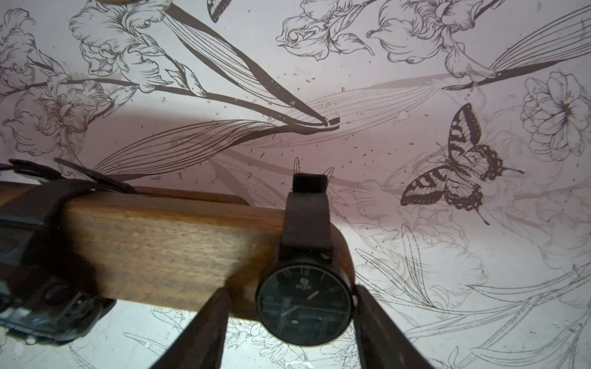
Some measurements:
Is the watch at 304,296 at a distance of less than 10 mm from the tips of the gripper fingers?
no

